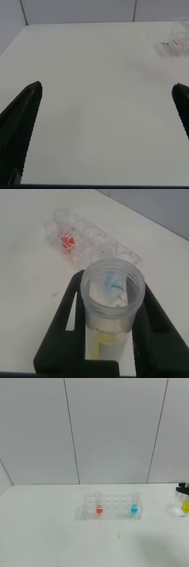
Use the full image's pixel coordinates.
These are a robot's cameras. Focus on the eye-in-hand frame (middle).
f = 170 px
Q: Looking at this photo, what's the depth of the surface at (150, 242)?
A. 0.208 m B. 0.437 m C. 0.100 m
A: B.
Q: How far is the surface at (161, 271) from me, looking through this camera?
A. 1.681 m B. 0.384 m C. 3.516 m D. 0.804 m
A: B.
Q: Depth reading at the surface at (45, 287)?
A. 0.396 m B. 0.868 m
A: A.
Q: Report the depth value at the surface at (30, 239).
A. 0.124 m B. 0.513 m C. 0.319 m D. 0.199 m
A: B.
Q: i need the depth for the surface at (43, 203)
A. 0.622 m B. 0.927 m
A: A.
Q: Which one's further back, the surface at (30, 207) or the surface at (78, 264)?
A. the surface at (30, 207) B. the surface at (78, 264)
A: A.
Q: What is the distance between the surface at (43, 203) and the surface at (30, 207), measured point to point?
A. 0.071 m B. 0.049 m
A: B.
